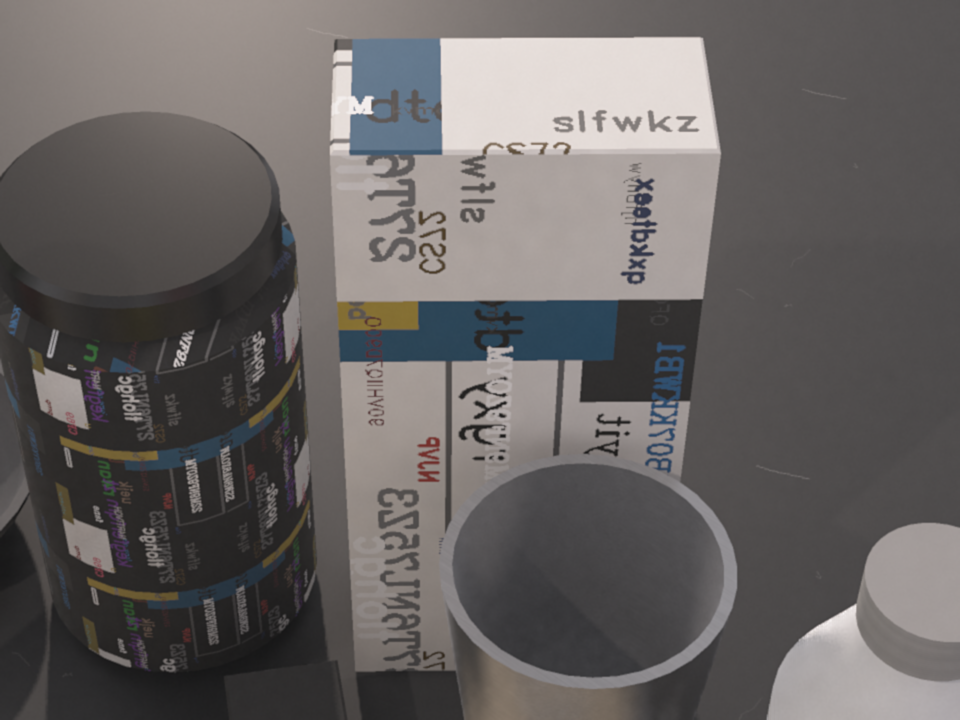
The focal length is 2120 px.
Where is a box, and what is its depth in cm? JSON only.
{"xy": [506, 284], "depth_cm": 48.3}
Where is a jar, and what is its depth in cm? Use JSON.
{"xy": [158, 387], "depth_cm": 50.0}
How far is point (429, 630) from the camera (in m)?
0.576
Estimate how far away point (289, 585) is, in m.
0.583
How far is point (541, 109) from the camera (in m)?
0.464
